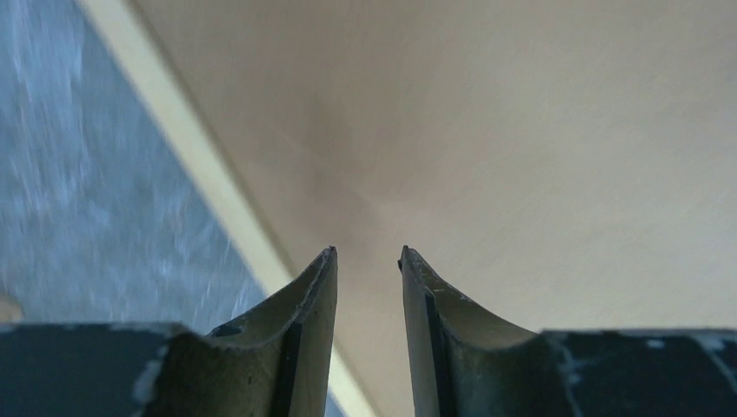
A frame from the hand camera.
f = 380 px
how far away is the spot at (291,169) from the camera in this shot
About 0.177 m

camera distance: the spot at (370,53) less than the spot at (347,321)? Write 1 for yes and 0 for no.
1

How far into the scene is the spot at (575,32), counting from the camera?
About 0.153 m

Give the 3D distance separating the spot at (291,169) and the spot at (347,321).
About 0.088 m

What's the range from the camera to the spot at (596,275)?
About 0.198 m

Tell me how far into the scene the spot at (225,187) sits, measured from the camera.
About 0.178 m

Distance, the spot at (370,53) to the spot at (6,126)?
About 0.168 m

